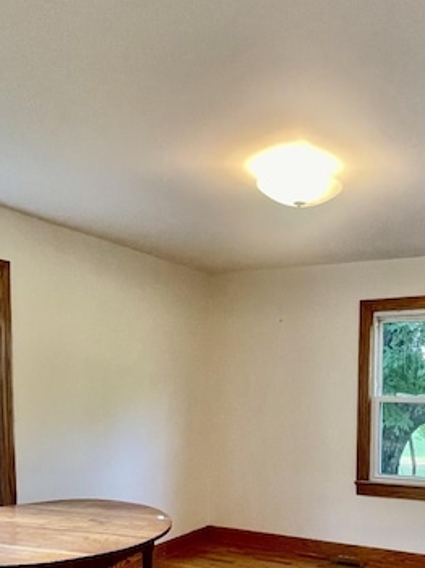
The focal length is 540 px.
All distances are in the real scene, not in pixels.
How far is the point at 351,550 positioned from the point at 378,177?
2859mm

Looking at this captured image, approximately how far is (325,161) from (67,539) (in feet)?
6.44

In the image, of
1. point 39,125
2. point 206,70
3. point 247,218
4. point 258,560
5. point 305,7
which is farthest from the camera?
point 258,560

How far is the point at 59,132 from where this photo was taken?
2.47 meters

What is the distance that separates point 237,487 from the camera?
14.9ft

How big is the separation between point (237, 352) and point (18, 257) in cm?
194

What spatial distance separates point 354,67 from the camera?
179 cm

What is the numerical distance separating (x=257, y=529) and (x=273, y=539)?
0.18 m

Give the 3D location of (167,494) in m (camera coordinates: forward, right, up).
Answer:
(4.27, -0.38, -1.73)

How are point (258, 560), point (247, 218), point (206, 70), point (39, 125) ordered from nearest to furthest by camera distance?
point (206, 70), point (39, 125), point (247, 218), point (258, 560)

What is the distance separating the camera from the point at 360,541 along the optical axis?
3816 mm

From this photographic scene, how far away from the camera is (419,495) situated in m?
3.63

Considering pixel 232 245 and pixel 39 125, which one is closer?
pixel 39 125

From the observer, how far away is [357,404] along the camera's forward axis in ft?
13.4

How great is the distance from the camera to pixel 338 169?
2510 mm

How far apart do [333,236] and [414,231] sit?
52cm

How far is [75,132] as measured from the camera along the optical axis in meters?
2.46

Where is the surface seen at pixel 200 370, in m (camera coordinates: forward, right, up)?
(4.80, -0.09, -0.79)

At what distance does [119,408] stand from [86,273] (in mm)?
947

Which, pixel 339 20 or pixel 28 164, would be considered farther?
pixel 28 164

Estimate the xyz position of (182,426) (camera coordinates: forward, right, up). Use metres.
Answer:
(4.52, -0.25, -1.22)

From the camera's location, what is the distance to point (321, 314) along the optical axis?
14.5 ft

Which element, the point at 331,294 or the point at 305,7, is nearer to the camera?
the point at 305,7
